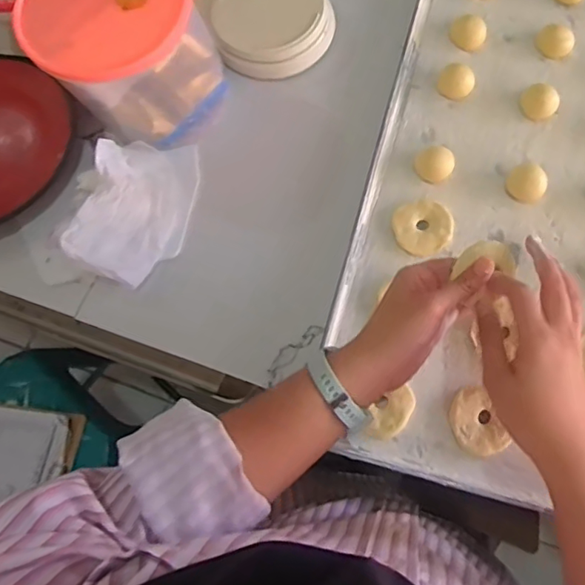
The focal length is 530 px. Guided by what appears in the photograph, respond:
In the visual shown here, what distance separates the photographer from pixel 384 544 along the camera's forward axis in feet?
1.178

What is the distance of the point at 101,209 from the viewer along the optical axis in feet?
1.793

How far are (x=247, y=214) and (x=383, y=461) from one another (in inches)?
10.94

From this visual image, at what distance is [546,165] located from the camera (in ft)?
1.668

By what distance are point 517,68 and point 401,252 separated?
0.840 ft

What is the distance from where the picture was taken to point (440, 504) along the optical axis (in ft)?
2.822

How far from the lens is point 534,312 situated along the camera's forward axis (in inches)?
13.52

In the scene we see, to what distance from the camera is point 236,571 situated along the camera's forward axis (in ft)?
0.798

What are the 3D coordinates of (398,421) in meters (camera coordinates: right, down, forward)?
(0.098, 0.111, 0.478)

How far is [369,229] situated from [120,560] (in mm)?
355

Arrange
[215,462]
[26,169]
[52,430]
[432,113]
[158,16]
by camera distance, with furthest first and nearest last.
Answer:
[52,430], [26,169], [432,113], [158,16], [215,462]

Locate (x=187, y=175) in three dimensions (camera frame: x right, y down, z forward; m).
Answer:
(-0.106, -0.128, 0.579)

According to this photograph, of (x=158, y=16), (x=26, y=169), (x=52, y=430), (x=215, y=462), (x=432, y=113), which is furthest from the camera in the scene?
(x=52, y=430)

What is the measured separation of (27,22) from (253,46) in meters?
0.207

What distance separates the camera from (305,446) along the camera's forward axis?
38.9 centimetres

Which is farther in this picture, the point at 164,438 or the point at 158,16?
the point at 158,16

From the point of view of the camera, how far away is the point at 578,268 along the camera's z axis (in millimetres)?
474

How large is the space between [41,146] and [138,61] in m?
0.208

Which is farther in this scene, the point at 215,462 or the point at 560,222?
the point at 560,222

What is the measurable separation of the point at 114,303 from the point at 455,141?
38.4cm

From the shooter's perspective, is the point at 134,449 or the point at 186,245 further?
the point at 186,245

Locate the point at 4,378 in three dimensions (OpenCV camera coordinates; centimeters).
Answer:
(-45.7, 12.8, 100.2)

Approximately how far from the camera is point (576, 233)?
490 millimetres
